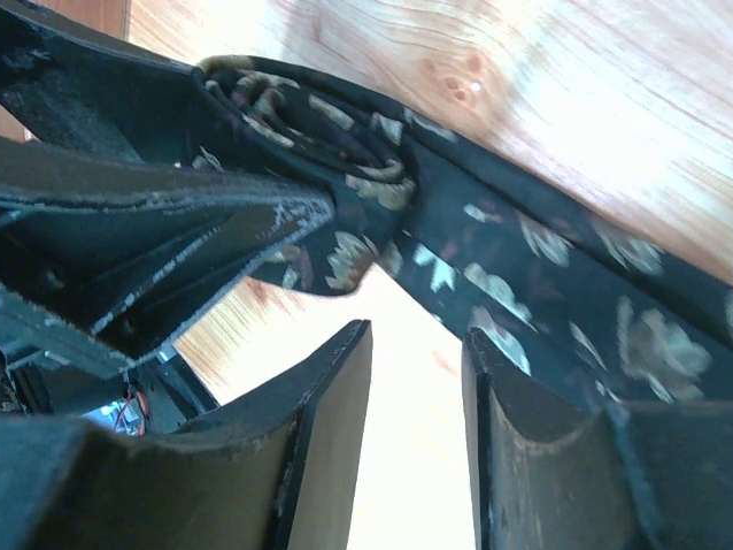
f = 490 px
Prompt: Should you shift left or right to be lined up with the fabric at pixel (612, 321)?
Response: right

